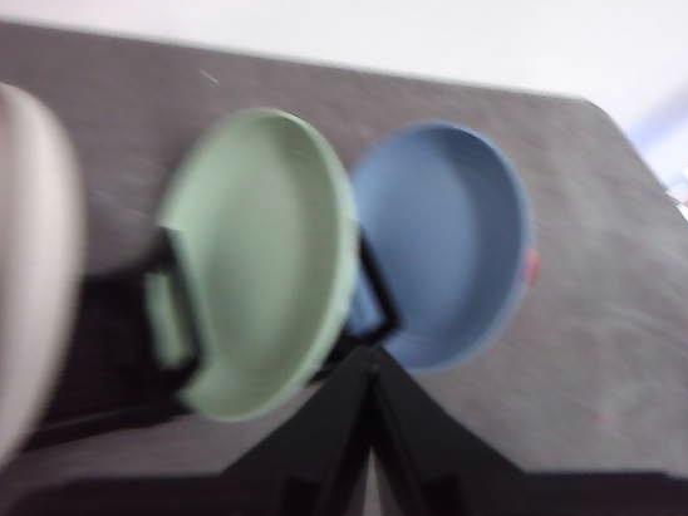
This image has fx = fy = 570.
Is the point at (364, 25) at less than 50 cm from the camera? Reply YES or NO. NO
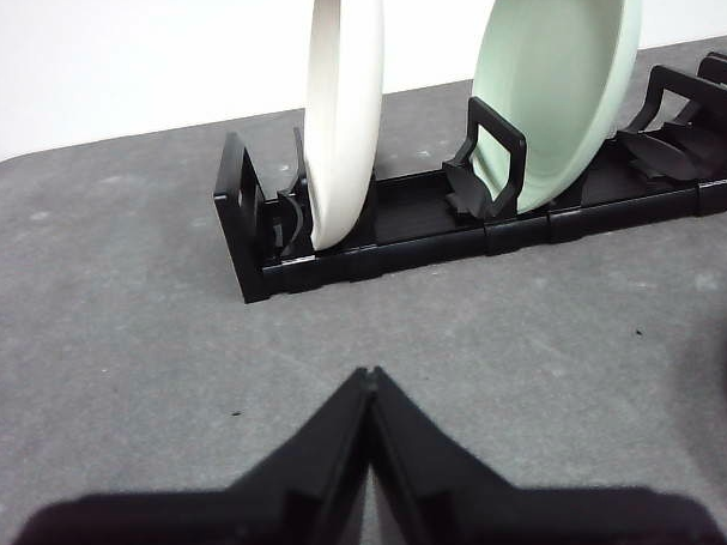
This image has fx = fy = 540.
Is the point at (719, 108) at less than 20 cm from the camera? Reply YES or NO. NO
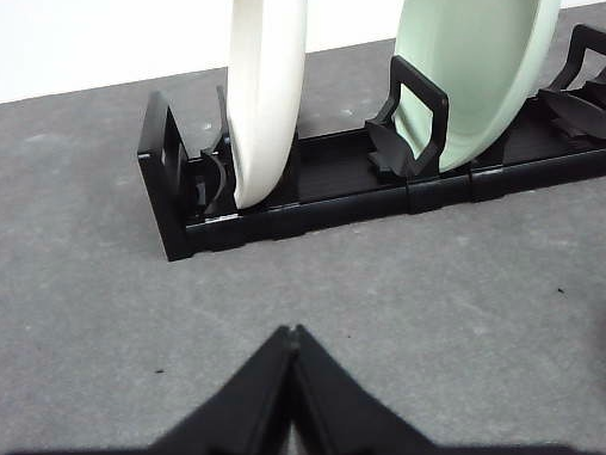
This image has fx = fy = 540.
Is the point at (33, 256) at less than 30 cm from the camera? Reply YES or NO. NO
